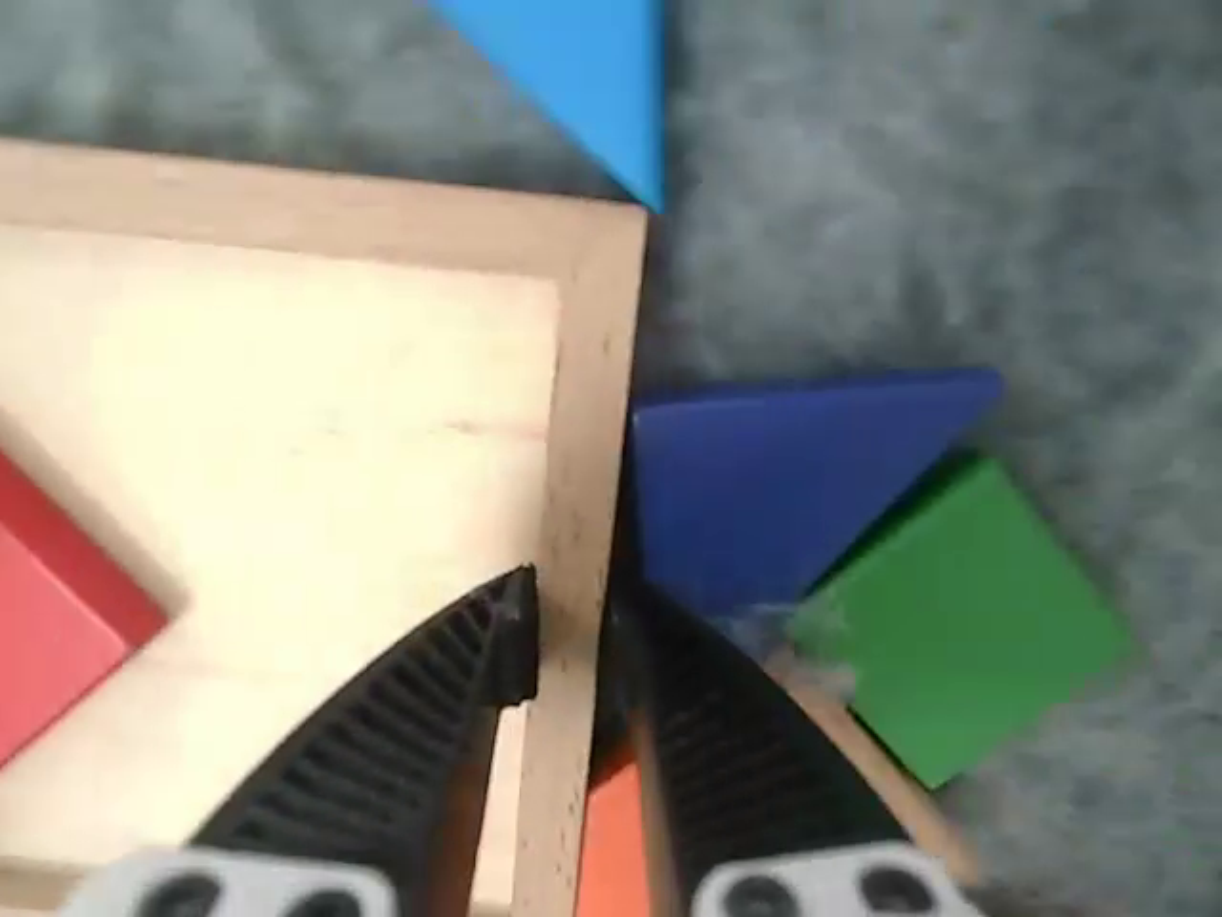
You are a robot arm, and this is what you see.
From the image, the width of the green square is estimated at 3.5 centimeters.
